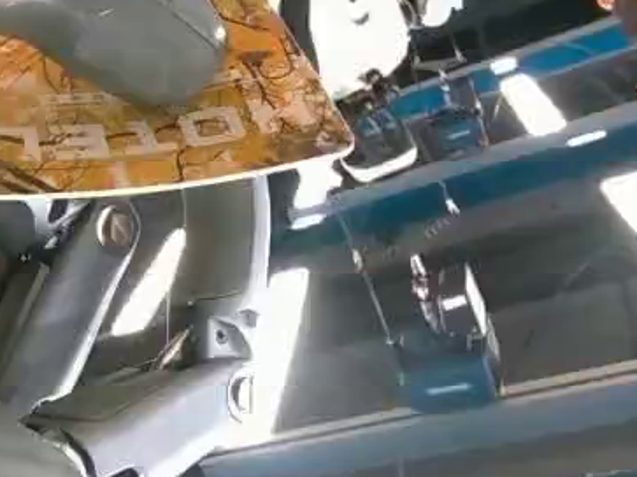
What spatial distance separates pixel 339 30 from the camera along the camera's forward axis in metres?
2.037

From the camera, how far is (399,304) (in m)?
2.369

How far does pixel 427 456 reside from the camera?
8.376 feet

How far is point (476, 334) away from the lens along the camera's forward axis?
2.267m

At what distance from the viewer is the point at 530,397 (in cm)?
241.7
